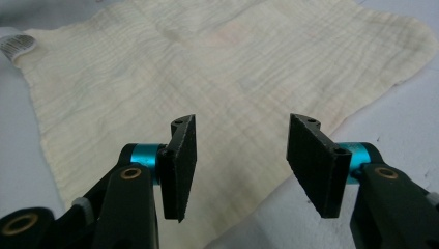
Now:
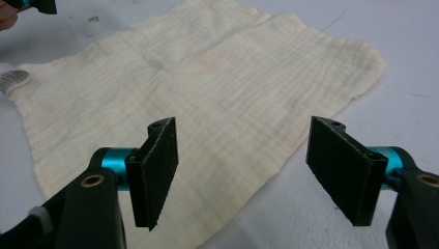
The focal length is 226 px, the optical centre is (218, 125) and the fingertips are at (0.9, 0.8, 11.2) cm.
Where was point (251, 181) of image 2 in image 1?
[274, 172]
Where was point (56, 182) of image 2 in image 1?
[63, 158]
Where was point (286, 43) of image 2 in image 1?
[318, 16]
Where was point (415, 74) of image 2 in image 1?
out of view
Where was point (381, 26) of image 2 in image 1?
out of view
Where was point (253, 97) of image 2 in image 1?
[278, 76]
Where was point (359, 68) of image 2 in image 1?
[406, 49]
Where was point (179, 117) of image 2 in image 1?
[195, 95]
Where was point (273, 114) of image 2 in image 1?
[301, 97]
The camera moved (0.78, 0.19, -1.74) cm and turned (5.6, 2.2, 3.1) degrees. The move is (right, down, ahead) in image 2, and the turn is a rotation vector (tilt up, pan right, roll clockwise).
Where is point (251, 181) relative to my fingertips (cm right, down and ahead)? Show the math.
Same point in image 1: (274, 172)
Lens distortion: small
Corrected for the turn = (274, 172) rotated by (-5.6, -2.2, -3.1) degrees = (269, 192)
Parallax in x = 269 - 251 = 18 px
Pixels from centre = 269 - 218 = 51 px
Depth = (focal length * move right - pixels from centre * move ahead) / parallax = (226 * 0.78 - 51 * (-1.74)) / 18 = (176.28 - (-88.74)) / 18 = 265.02 / 18 = 14.7 cm
Right of the camera = (x - centre x) * depth / focal length = (251 - 218) * 14.7 / 226 = 2.1 cm
Down from the camera = (y - centre y) * depth / focal length = (181 - 125) * 14.7 / 226 = 3.6 cm
Offset = (right, down, depth) - fingertips = (2.1, 3.6, 14.7) - (0.9, 0.8, 11.2) = (1.2, 2.8, 3.5) cm
Is that point where the fingertips would close? no
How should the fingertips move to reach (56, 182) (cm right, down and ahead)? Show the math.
Same point in image 1: (63, 158)
Lens distortion: small
Corrected for the turn = (63, 158) rotated by (-5.6, -2.2, -3.1) degrees = (49, 191)
Parallax in y = 191 - 182 = 9 px, too small to triangulate
Depth ≈ 17.1 cm
Right of the camera ≈ -12.4 cm
Down from the camera ≈ 4.4 cm
Offset = (right, down, depth) - fingertips = (-12.4, 4.4, 17.1) - (0.9, 0.8, 11.2) = (-13.3, 3.6, 5.9) cm
Is that point where the fingertips would close? no
